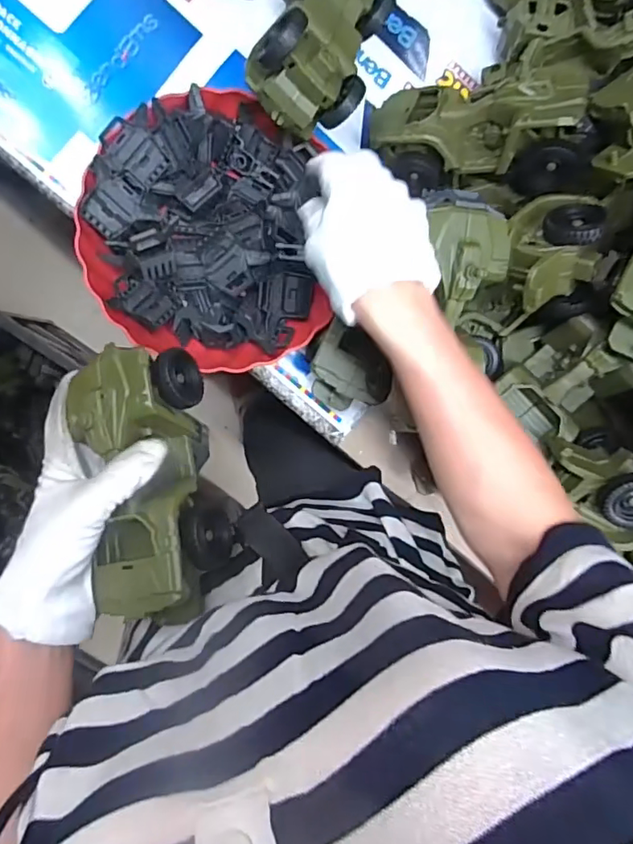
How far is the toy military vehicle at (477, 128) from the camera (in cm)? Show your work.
Edge pixels: (364, 144), (587, 107)
True span ≈ 19.6 cm
Span in the image = √((587 − 364)² + (144 − 107)²) = 226 px
Focal length ≈ 540 px
Distance = focal length × true span / span in the image = 540 × 19.6 / 226 = 46.8 cm
